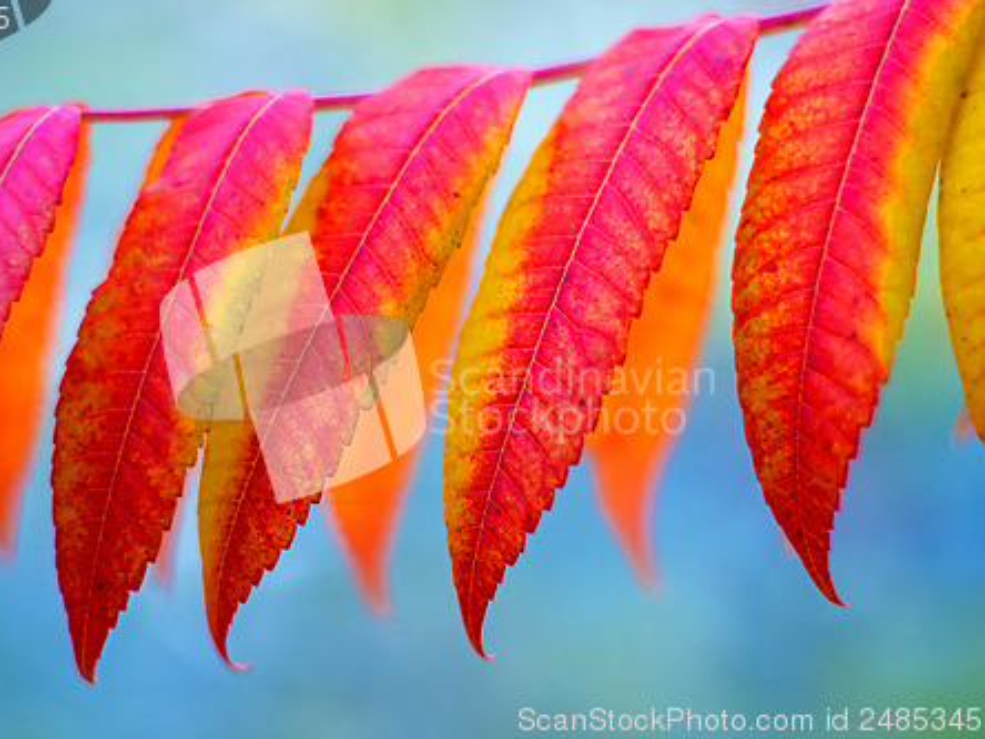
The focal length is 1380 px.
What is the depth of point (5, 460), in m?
0.26
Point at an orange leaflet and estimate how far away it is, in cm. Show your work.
Location: (575, 282)
Endpoints: (469, 638), (691, 21)
Size in the image = sqrt((691 - 469)^2 + (638 - 21)^2) = 656 px
True size ≈ 9.0 cm
Depth = focal length * true size / size in the image = 1380 * 9.0 / 656 = 18.9 cm
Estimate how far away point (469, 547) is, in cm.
18.6
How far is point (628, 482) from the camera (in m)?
0.27
